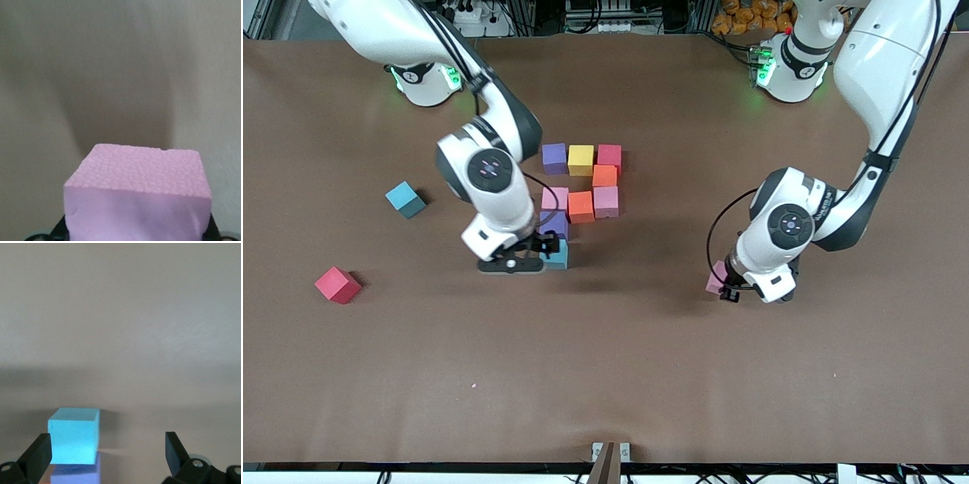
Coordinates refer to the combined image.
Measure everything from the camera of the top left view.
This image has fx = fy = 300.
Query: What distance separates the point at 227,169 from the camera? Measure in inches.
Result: That's 8.7 in.
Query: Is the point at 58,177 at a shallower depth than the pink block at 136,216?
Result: nope
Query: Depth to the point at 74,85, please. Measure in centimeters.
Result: Approximately 22.3 cm.
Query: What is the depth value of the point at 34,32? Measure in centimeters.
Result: About 21.9 cm from the camera.
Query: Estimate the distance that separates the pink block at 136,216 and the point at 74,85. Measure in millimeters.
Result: I get 124 mm.
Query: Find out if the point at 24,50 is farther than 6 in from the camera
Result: yep
